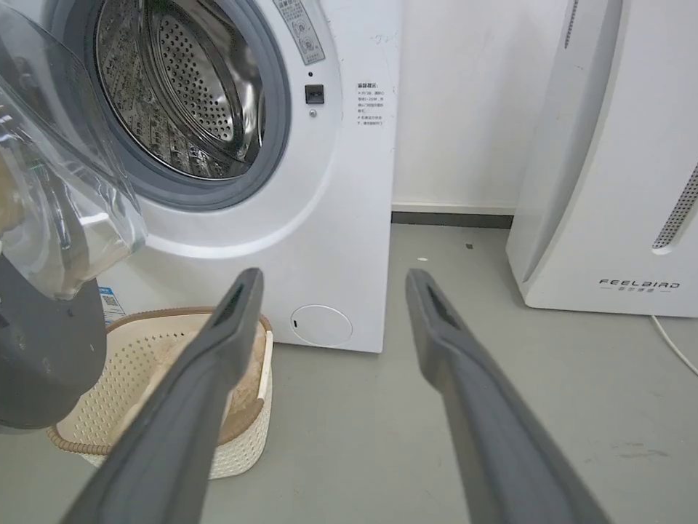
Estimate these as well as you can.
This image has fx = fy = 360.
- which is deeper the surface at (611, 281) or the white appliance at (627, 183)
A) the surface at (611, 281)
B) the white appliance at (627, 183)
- A
